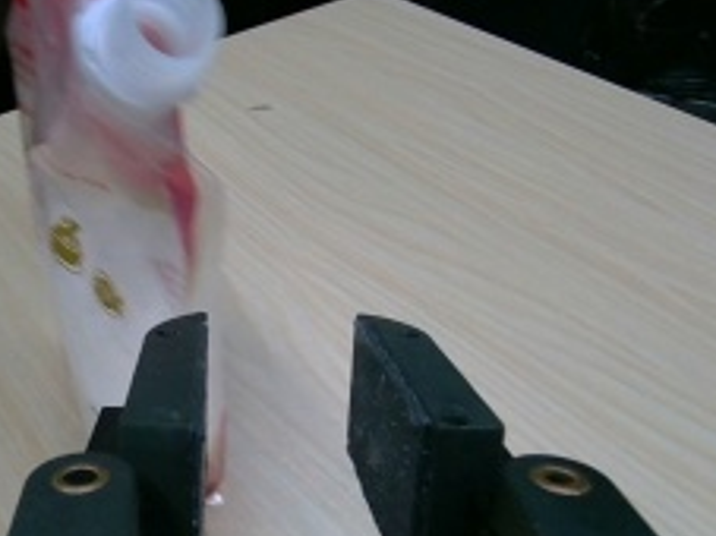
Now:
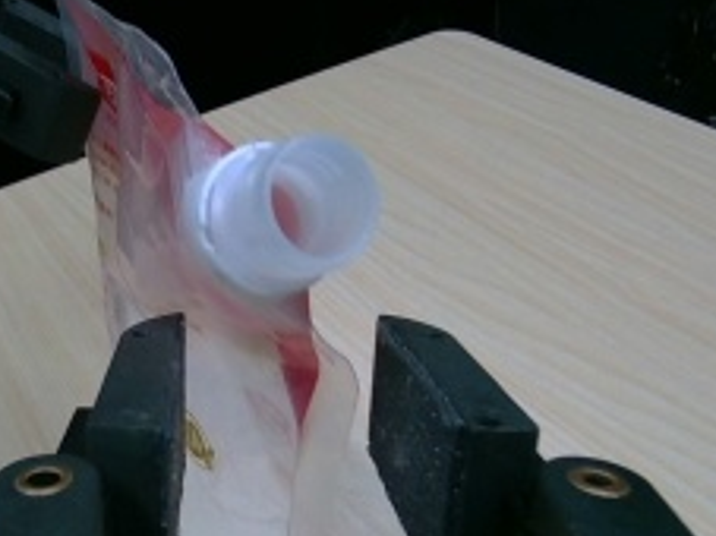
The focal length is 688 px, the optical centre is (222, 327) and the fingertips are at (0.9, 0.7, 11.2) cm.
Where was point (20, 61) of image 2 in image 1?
out of view
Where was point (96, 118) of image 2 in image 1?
[10, 19]
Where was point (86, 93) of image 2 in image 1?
out of view
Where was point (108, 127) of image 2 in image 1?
[22, 28]
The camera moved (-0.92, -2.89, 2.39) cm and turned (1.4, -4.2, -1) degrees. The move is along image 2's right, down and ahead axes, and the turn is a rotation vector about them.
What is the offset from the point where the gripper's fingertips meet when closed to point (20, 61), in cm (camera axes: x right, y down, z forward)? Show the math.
Match in image 1: out of view, so can't triangulate
Depth by eye ≈ 17.3 cm
Right of the camera = (x − centre x) × depth ÷ focal length = (20 − 222) × 17.3 ÷ 688 = -5.1 cm
Down from the camera = (y − centre y) × depth ÷ focal length = (61 − 327) × 17.3 ÷ 688 = -6.7 cm
Offset = (right, down, depth) − fingertips = (-5.1, -6.7, 17.3) − (0.9, 0.7, 11.2) = (-6.0, -7.4, 6.1) cm
Between the fingers? no
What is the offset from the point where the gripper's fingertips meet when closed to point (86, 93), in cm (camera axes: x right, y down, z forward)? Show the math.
Match in image 1: out of view, so can't triangulate
Depth by eye ≈ 17.7 cm
Right of the camera = (x − centre x) × depth ÷ focal length = (86 − 222) × 17.7 ÷ 688 = -3.5 cm
Down from the camera = (y − centre y) × depth ÷ focal length = (93 − 327) × 17.7 ÷ 688 = -6.0 cm
Offset = (right, down, depth) − fingertips = (-3.5, -6.0, 17.7) − (0.9, 0.7, 11.2) = (-4.4, -6.7, 6.5) cm
Between the fingers? no
